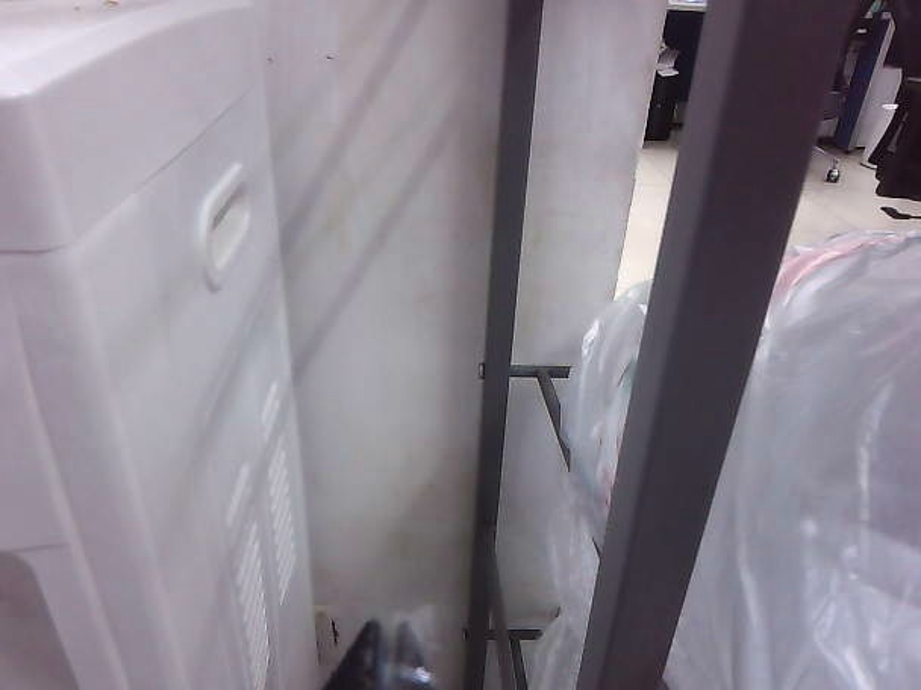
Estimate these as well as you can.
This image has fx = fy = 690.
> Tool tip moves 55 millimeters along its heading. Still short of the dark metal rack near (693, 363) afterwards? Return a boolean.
True
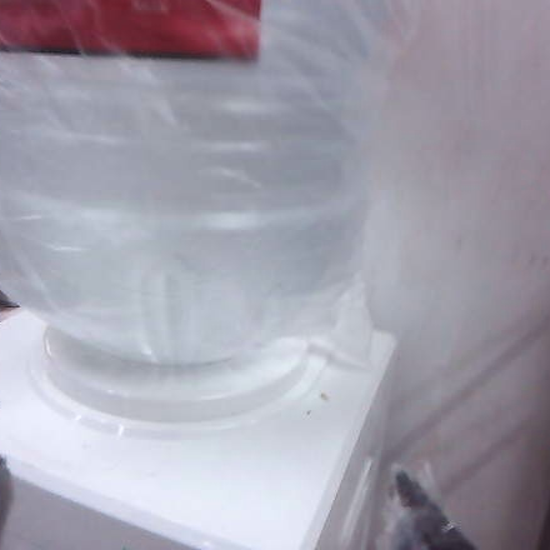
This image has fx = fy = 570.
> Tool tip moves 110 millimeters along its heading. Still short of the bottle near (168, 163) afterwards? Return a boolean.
True
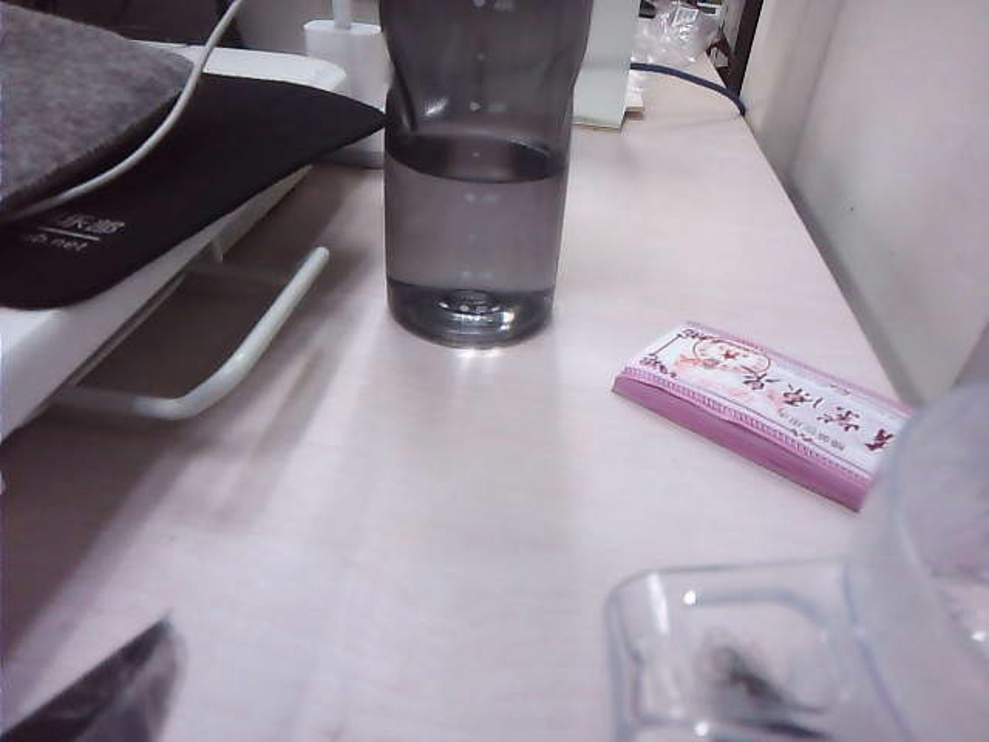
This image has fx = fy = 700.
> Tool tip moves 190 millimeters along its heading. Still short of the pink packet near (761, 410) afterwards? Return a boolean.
False
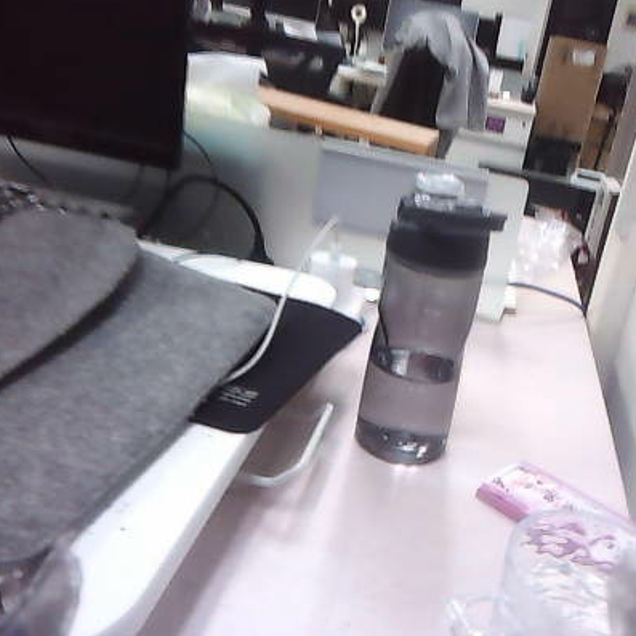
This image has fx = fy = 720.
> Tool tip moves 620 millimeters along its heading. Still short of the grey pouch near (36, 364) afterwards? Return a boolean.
False
